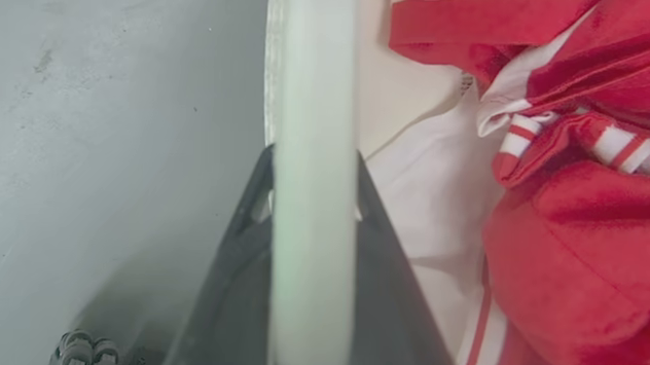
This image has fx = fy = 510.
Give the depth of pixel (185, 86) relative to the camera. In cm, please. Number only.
42.0
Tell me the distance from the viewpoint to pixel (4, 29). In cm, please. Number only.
37.5
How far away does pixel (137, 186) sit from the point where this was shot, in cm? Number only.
43.6
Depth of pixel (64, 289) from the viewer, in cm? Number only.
44.8
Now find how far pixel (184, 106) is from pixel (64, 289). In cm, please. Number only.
19.3
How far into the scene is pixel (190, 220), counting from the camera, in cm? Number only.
45.7
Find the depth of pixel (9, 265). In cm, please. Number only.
43.1
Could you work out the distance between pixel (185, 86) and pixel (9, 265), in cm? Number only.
21.3
